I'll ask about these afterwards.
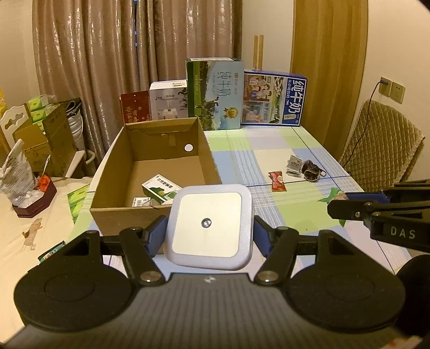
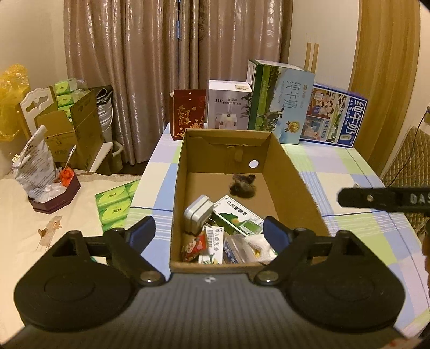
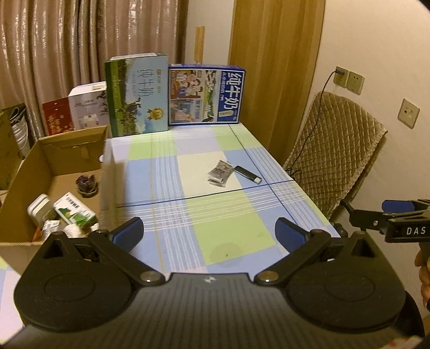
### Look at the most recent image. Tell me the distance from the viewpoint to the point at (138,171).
52.5 centimetres

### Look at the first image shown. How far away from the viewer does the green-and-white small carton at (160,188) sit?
45.9 centimetres

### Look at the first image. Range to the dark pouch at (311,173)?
52.6 centimetres

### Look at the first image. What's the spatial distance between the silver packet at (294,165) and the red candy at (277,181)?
8.1 centimetres

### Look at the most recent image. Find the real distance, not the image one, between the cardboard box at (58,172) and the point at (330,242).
62.4 centimetres

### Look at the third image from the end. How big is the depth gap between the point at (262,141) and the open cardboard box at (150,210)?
43.9 centimetres

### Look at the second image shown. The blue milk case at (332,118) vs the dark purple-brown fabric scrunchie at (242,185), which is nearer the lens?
the dark purple-brown fabric scrunchie

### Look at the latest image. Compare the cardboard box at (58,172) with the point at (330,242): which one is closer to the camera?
the point at (330,242)

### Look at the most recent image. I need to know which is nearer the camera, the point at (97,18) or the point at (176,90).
the point at (176,90)

